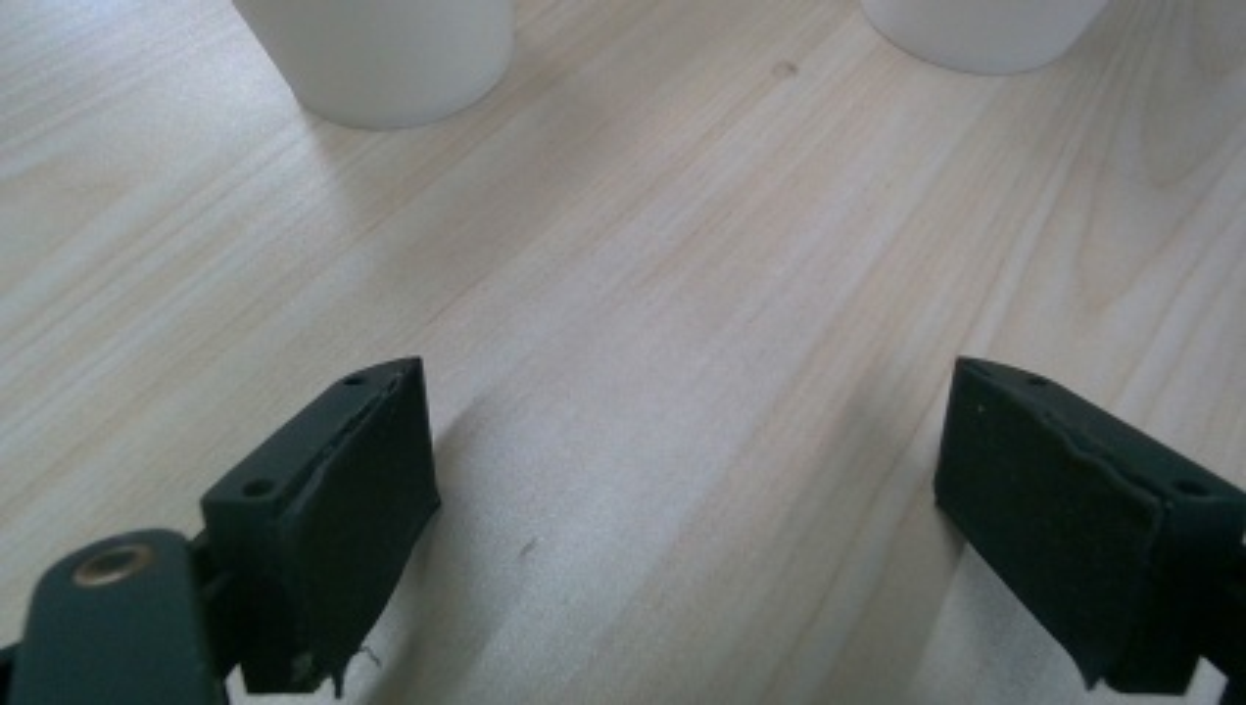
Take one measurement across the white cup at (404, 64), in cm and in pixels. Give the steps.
Actual size ≈ 4.9 cm
Opposite edges: (277, 64), (506, 64)
Apparent size = 506 - 277 = 229 px
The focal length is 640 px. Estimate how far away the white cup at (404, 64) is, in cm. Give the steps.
Distance = focal length × actual size / apparent size = 640 × 4.9 / 229 = 13.7 cm
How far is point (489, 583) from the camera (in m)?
0.098
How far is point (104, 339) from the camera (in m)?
0.121
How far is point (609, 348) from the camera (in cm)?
11.9
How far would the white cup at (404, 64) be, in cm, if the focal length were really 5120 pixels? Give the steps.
Distance = focal length × actual size / apparent size = 5120 × 4.9 / 229 = 109.6 cm
